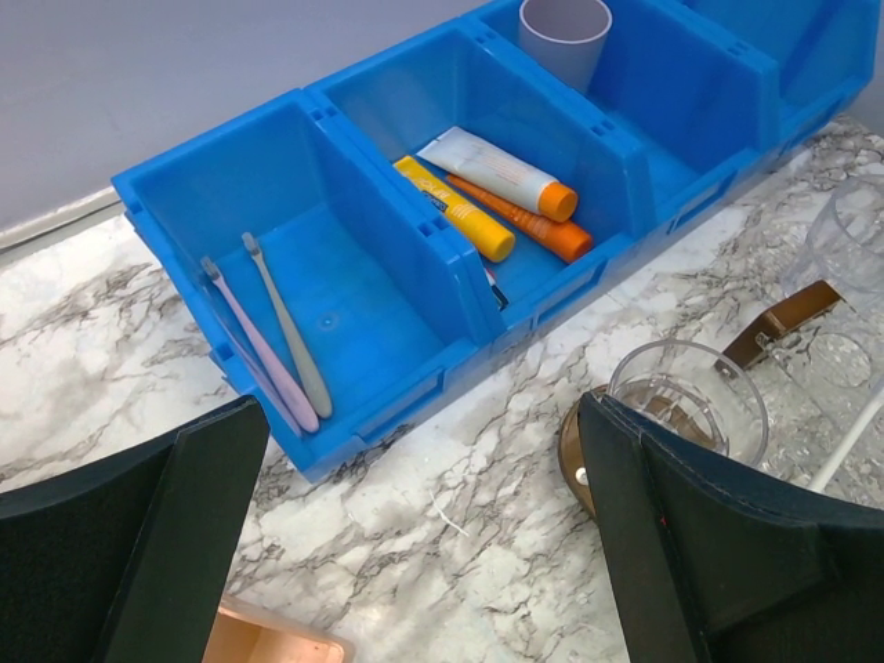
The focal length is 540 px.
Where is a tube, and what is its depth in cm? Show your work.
Location: (462, 152)
Endpoints: (491, 190), (509, 154)
Size in the image = sqrt((509 - 491)^2 + (190 - 154)^2) = 40 px
Real size ≈ 3.4 cm
Distance from the camera = focal length * real size / size in the image = 540 * 3.4 / 40 = 45.9 cm
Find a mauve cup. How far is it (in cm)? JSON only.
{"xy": [572, 47], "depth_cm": 44.4}
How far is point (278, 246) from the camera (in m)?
0.471
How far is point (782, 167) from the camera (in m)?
0.520
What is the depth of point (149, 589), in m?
0.090
